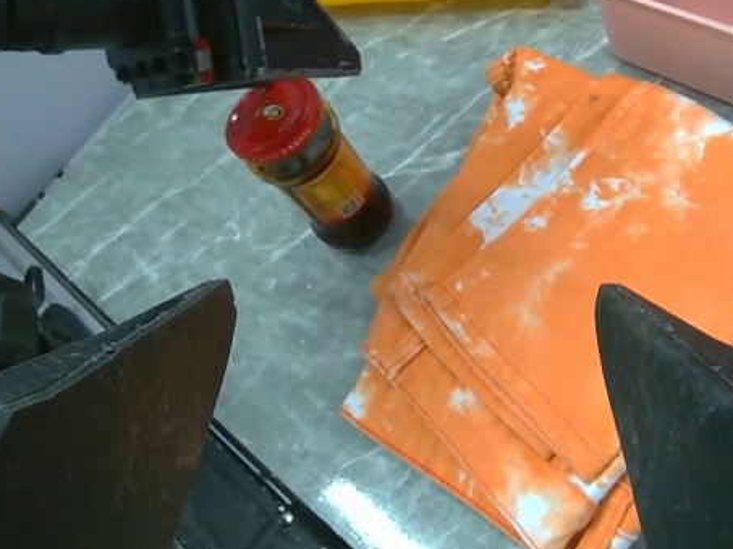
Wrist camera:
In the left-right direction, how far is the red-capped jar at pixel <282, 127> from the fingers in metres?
Left by 0.087m.

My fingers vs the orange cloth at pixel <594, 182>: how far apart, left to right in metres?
Right by 0.109m.

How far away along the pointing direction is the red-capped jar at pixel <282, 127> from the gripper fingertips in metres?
0.208m.

